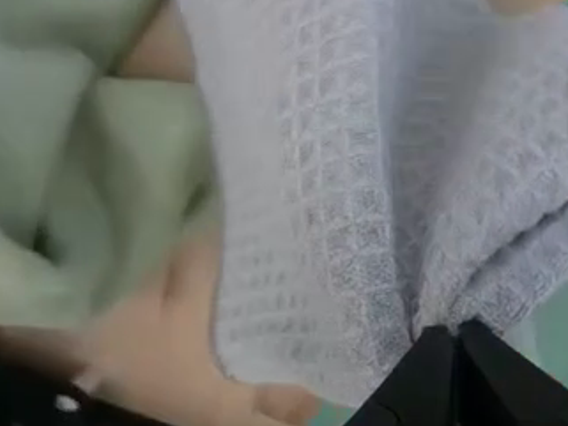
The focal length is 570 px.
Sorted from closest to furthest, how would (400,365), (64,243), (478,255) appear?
(400,365) → (478,255) → (64,243)

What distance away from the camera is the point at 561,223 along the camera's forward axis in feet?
0.384

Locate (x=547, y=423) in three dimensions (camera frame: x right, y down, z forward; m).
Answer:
(0.030, 0.024, 0.061)

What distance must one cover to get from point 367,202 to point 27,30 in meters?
0.185

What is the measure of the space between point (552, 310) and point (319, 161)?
184 mm

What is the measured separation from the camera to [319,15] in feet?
0.446

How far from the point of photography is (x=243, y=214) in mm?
158

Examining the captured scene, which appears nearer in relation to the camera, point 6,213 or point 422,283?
point 422,283

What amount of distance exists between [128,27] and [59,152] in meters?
0.063

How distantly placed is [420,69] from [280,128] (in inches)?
1.58

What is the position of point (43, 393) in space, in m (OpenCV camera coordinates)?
(-0.128, 0.099, 0.335)

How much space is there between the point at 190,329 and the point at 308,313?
19.8 cm

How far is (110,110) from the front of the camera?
10.43 inches

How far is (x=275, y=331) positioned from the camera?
0.150 meters

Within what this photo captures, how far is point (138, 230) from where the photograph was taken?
276 mm

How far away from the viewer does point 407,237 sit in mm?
127

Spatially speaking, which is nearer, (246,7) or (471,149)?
(471,149)

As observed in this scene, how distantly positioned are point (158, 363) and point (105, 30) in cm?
17.7

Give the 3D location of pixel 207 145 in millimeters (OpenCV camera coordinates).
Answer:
(-31, -29, 265)

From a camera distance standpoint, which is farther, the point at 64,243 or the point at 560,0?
the point at 64,243

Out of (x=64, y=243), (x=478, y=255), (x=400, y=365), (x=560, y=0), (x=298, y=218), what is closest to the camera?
(x=400, y=365)

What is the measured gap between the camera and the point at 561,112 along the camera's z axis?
120 millimetres

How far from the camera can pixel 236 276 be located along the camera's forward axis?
16.3cm
